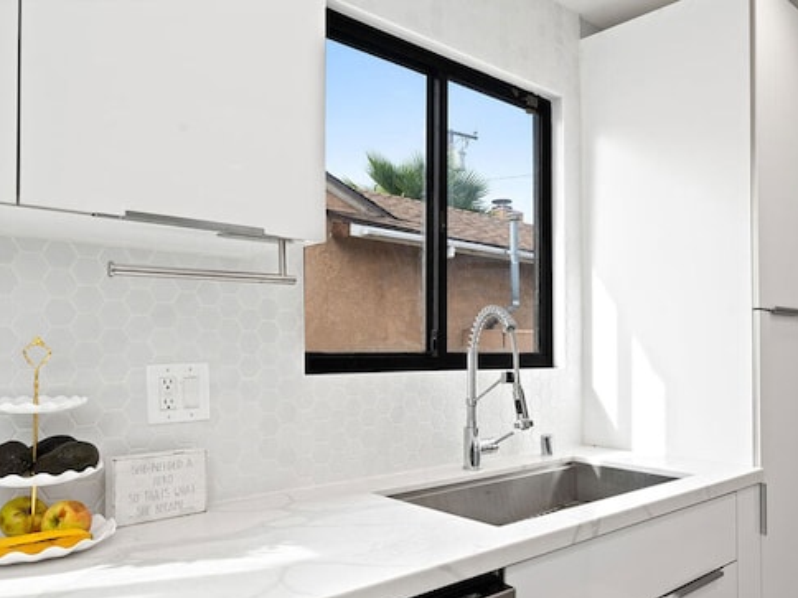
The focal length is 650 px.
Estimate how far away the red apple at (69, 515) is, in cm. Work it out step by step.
Edge pixels: (42, 517), (92, 518)
True size ≈ 9.1 cm
Apparent size = √((92 − 42)² + (518 − 517)²) = 50 px
Depth = focal length × true size / apparent size = 650 × 9.1 / 50 = 118.3 cm
